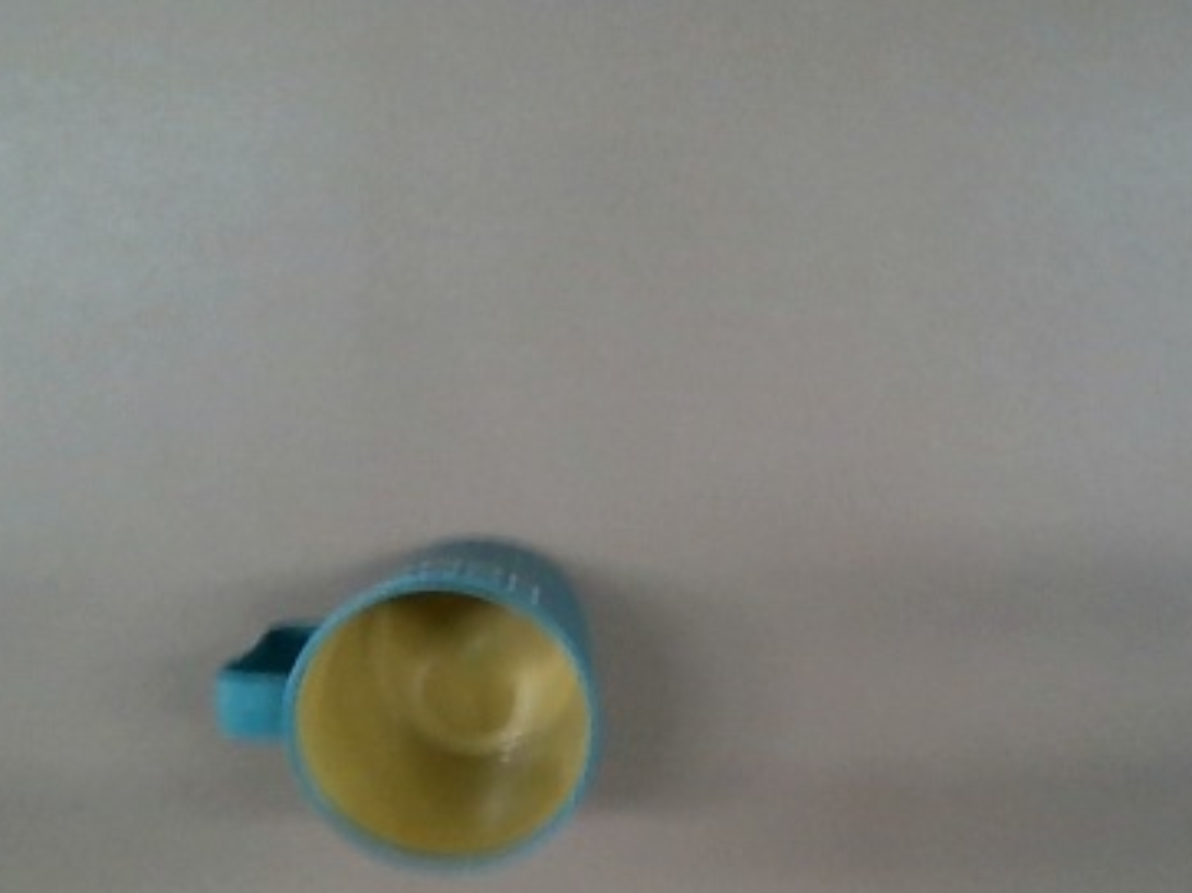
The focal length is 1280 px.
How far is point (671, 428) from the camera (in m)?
0.421
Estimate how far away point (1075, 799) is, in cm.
45.2
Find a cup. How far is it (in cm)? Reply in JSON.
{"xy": [435, 710], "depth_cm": 43.8}
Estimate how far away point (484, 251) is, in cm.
40.8
